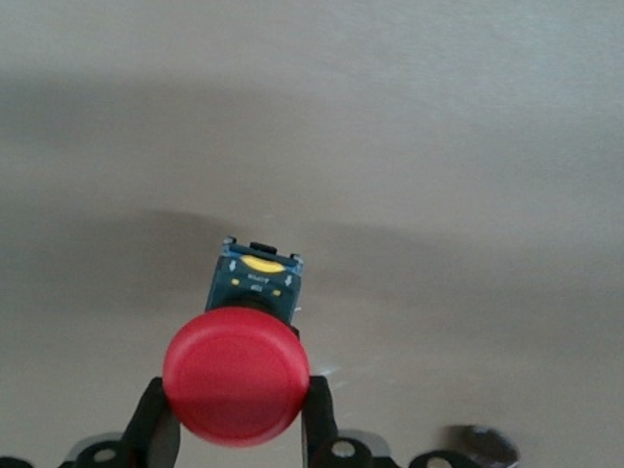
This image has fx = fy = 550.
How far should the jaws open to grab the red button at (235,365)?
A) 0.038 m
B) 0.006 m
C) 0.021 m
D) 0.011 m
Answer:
A
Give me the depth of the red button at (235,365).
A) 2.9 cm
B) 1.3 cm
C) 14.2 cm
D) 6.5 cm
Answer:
C
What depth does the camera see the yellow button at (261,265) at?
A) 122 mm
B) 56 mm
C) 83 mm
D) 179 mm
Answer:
D
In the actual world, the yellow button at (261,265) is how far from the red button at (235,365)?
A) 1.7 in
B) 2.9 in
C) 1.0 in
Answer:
A
